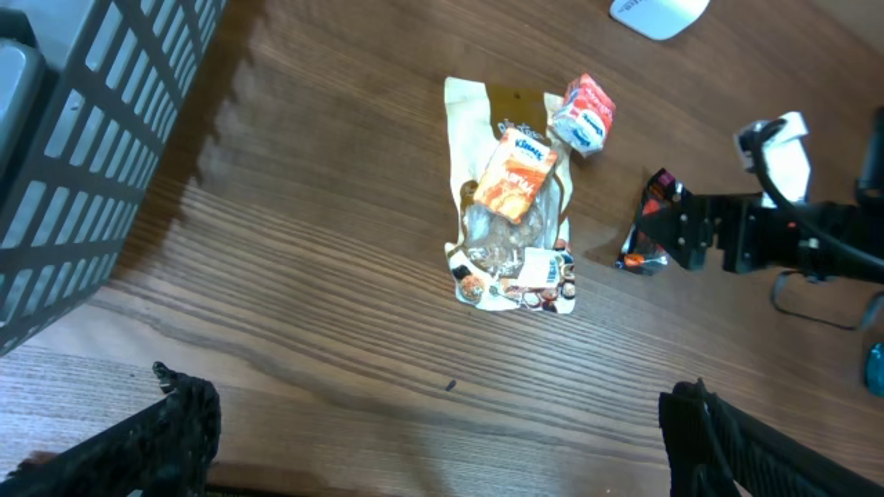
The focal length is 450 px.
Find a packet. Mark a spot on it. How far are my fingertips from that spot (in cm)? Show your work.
Where the fingertips would meet: pixel (439, 408), depth ≈ 9.5 cm
Packet: pixel (511, 261), depth ≈ 43.4 cm
Ahead = object depth − fingertip depth = 43.4 − 9.5 = 33.9 cm
Right of the fingertips ≈ 6.7 cm
Down from the fingertips ≈ -2.2 cm
Distance = √(ahead² + right² + down²) = √(33.9² + 6.7² + (-2.2)²) = 34.6 cm
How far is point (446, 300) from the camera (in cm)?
44.1
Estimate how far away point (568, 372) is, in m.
0.49
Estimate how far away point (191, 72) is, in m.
0.32
